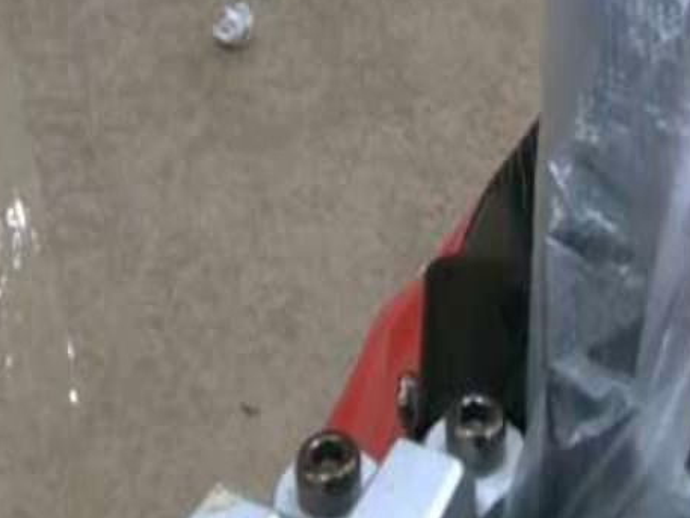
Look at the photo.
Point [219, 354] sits 20.5 inches from the camera.
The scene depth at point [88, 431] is 19.4 inches.
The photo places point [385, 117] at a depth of 24.4 inches.
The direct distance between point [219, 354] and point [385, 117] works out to 8.1 inches.
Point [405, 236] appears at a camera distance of 22.5 inches.
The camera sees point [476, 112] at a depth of 24.8 inches.
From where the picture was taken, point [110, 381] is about 20.0 inches away.
